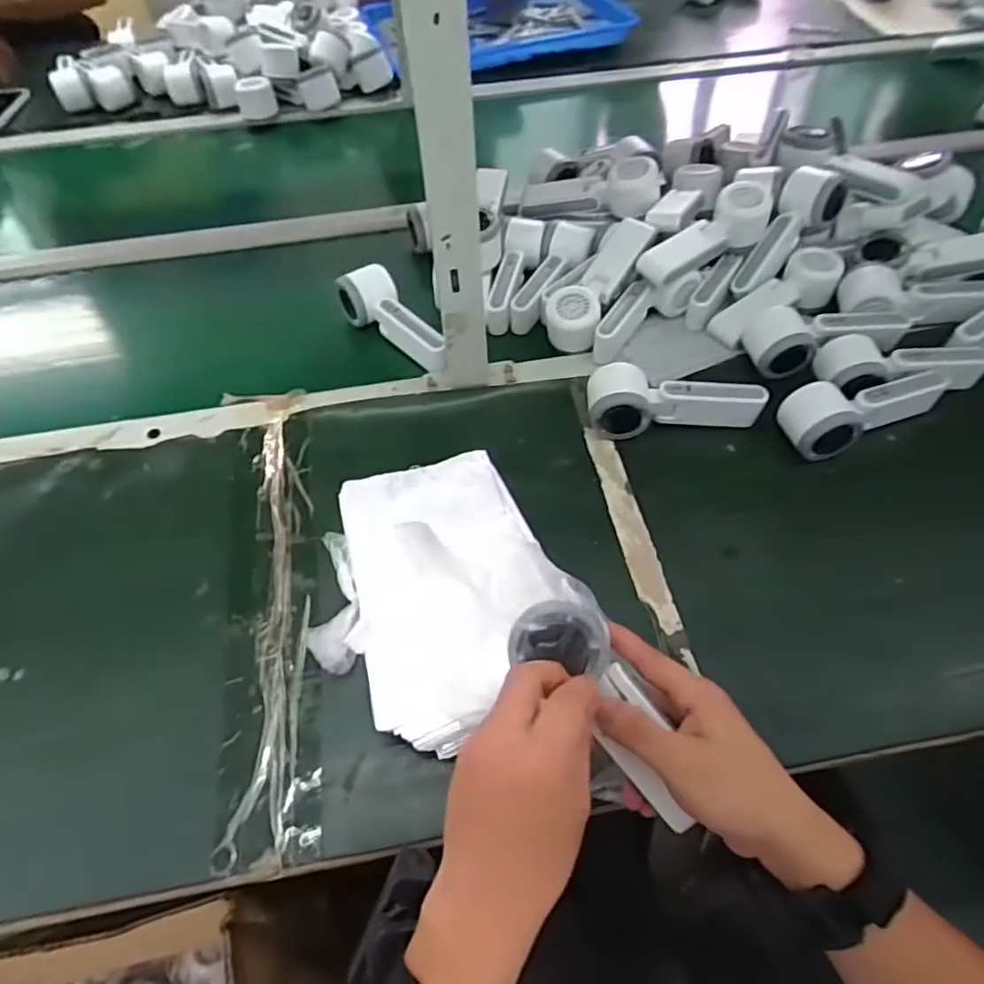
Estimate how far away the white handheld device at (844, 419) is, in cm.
58.5
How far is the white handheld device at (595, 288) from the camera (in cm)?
69.7
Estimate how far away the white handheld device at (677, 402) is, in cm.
62.5
